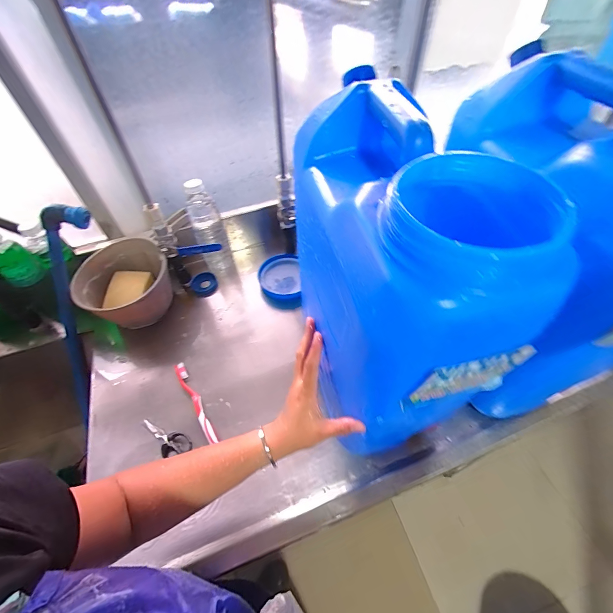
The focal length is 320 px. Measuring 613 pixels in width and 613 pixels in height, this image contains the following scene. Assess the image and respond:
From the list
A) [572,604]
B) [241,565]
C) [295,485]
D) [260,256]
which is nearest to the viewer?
[241,565]

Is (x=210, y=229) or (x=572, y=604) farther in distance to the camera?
(x=572, y=604)

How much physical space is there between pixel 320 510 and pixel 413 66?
871 millimetres

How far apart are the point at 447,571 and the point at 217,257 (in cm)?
135.3

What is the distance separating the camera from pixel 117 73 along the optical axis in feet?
1.834

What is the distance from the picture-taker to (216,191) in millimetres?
779

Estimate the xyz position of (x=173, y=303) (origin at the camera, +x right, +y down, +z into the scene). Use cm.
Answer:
(-29.3, -0.7, 70.6)

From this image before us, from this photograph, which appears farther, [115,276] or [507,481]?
[507,481]

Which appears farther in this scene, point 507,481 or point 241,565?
point 507,481

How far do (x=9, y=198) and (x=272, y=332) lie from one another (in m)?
0.659

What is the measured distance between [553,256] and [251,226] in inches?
26.27

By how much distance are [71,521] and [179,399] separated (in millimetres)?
309

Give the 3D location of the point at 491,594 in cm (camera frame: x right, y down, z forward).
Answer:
(61.5, 95.5, 106.8)

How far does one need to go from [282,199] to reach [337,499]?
1.790ft

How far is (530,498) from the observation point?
3.999 ft

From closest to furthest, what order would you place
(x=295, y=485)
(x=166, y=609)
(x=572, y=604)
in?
(x=166, y=609), (x=295, y=485), (x=572, y=604)

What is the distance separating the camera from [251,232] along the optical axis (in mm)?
783

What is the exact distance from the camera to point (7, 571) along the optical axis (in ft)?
0.636

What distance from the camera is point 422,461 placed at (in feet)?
1.607

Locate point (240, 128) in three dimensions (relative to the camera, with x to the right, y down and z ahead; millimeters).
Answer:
(-143, -387, 699)

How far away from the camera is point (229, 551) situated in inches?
17.18

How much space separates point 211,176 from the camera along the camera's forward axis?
2.451 feet

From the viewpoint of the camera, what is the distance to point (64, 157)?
2.138ft
